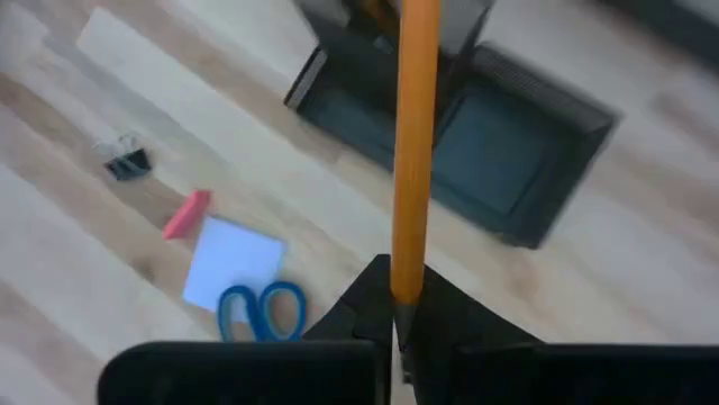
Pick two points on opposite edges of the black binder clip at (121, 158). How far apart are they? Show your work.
Actual size ≈ 3.5 cm
Opposite edges: (105, 167), (142, 148)
Size in the image = √((142 − 105)² + (167 − 148)²) = 42 px
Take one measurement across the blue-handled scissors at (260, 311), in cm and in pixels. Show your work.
Actual size ≈ 7.2 cm
Opposite edges: (217, 311), (305, 311)
Size in the image = 305 − 217 = 88 px
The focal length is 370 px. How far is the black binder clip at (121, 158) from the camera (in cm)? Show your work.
Depth = focal length × actual size ÷ size in the image = 370 × 3.5 ÷ 42 = 30.8 cm
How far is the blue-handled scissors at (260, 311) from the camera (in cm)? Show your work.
Depth = focal length × actual size ÷ size in the image = 370 × 7.2 ÷ 88 = 30.3 cm
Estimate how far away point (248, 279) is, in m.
0.31
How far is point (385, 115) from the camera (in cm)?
29.6
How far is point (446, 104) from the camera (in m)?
0.28
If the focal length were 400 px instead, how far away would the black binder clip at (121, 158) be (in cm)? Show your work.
Depth = focal length × actual size ÷ size in the image = 400 × 3.5 ÷ 42 = 33.3 cm
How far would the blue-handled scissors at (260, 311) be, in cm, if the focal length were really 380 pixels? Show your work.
Depth = focal length × actual size ÷ size in the image = 380 × 7.2 ÷ 88 = 31.1 cm
